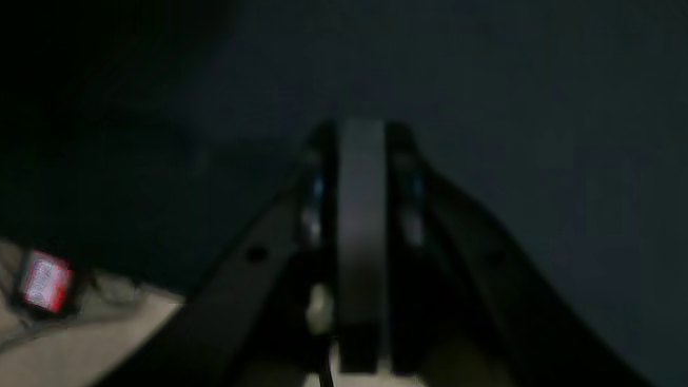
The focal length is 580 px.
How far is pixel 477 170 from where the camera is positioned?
201 mm

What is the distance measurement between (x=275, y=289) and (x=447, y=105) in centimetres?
13.0

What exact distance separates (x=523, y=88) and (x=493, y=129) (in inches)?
0.66

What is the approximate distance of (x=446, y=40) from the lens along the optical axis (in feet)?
0.606

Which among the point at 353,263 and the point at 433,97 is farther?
the point at 433,97

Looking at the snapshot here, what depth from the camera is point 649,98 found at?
0.662 feet

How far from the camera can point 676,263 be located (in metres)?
0.227

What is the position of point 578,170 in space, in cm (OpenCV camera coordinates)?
(8.6, -0.8, 20.7)

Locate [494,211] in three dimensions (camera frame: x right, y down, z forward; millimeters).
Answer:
(55, 7, 207)

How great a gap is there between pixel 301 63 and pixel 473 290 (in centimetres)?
12.3

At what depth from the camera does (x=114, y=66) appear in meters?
0.173

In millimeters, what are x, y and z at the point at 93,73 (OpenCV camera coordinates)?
(-72, -35, 173)

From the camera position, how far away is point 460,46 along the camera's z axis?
0.611ft

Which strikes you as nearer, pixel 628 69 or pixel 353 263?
pixel 353 263

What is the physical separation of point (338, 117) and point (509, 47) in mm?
61

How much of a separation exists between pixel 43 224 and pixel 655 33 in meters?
0.211

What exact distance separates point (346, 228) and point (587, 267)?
162mm

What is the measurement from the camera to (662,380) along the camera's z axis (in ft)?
0.801

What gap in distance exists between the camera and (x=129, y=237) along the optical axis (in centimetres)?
19.0

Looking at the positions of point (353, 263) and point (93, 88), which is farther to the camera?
point (93, 88)

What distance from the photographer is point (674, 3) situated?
192 millimetres
